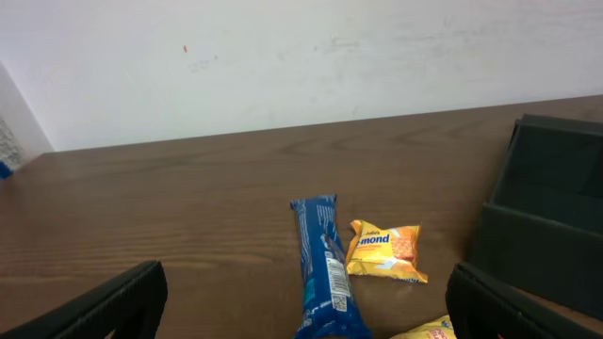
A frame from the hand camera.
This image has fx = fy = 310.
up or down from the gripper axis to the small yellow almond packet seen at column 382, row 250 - Down
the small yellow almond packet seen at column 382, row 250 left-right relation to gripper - Right
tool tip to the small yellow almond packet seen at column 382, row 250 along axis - 14.7 cm
